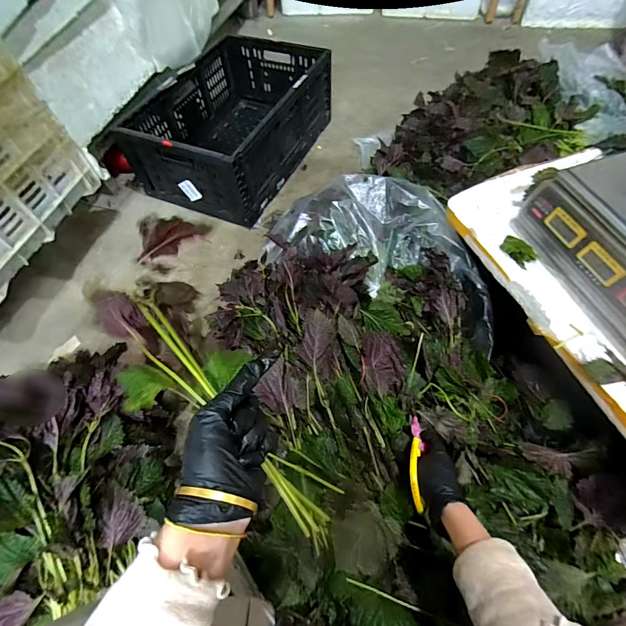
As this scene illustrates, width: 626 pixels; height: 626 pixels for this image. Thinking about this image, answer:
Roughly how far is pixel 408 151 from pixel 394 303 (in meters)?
0.555

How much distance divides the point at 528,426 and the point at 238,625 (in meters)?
0.537

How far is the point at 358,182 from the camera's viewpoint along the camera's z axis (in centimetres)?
75.0

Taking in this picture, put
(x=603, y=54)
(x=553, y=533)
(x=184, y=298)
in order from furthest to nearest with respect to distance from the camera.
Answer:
(x=603, y=54) → (x=553, y=533) → (x=184, y=298)

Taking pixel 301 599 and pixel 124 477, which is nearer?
pixel 301 599

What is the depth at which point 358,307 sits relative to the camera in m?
0.648

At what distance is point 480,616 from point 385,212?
673 millimetres

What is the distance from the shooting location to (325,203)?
2.357ft

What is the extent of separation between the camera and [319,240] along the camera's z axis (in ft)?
2.426

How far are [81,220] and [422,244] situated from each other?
985 millimetres

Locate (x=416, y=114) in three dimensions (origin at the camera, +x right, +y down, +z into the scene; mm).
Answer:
(336, -642, 1120)

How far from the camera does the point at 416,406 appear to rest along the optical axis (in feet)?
1.906

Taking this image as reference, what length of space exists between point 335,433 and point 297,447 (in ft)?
0.211

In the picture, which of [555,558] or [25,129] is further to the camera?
[25,129]

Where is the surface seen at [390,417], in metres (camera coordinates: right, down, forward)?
(0.118, 0.159, 0.515)

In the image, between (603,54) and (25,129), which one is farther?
(603,54)

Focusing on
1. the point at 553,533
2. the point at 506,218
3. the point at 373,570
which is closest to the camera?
the point at 373,570

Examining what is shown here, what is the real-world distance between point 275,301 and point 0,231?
57.4 cm

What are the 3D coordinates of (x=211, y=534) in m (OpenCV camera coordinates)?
(-0.066, 0.144, 0.218)

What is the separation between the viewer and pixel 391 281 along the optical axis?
73.7 centimetres

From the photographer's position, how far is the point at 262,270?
69.3 cm

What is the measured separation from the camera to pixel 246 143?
2.811 ft

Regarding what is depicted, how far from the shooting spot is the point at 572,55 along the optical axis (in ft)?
3.817
